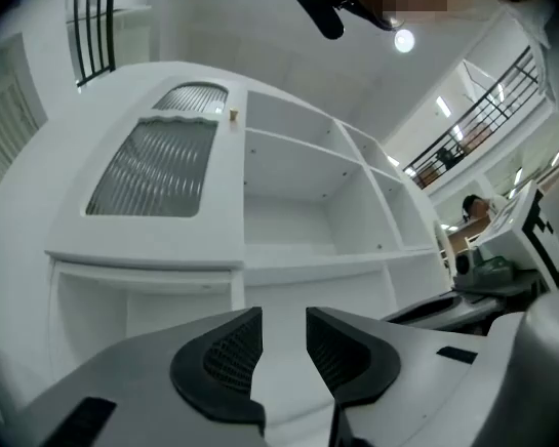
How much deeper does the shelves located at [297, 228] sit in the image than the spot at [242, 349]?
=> Depth difference is 48.1 cm.
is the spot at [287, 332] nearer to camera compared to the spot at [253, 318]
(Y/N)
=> N
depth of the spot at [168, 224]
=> Depth: 16.8 cm.
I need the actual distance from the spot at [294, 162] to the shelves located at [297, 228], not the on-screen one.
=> It's about 22.7 cm.
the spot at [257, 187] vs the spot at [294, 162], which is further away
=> That would be the spot at [257, 187].
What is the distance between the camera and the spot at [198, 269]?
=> Depth: 17.2 cm.
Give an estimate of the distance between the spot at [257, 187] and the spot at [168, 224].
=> The distance is about 37.4 cm.
